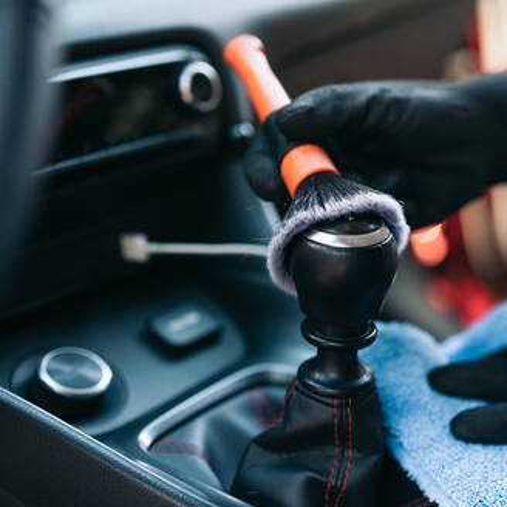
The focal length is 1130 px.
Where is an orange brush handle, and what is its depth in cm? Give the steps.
Pixel: (271, 102)
Endpoints: (235, 37), (309, 175)
Apparent size = sqrt((309 - 235)^2 + (175 - 37)^2) = 157 px
True size: about 8.6 cm
Distance = focal length * true size / apparent size = 1130 * 8.6 / 157 = 61.9 cm
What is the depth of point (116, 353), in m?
0.67
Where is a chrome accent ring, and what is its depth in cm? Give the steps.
Pixel: (350, 238)
Endpoints: (306, 238), (390, 235)
Apparent size = sqrt((390 - 306)^2 + (238 - 235)^2) = 84 px
True size: about 3.7 cm
Distance = focal length * true size / apparent size = 1130 * 3.7 / 84 = 49.8 cm
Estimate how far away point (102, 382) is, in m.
0.63
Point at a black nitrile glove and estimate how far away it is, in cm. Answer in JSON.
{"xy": [419, 139], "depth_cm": 69.3}
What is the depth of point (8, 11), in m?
0.45
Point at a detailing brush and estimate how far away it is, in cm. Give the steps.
Pixel: (305, 169)
Endpoints: (234, 39), (401, 249)
Apparent size = sqrt((401 - 234)^2 + (249 - 39)^2) = 268 px
True size: about 12.9 cm
Distance = focal length * true size / apparent size = 1130 * 12.9 / 268 = 54.4 cm
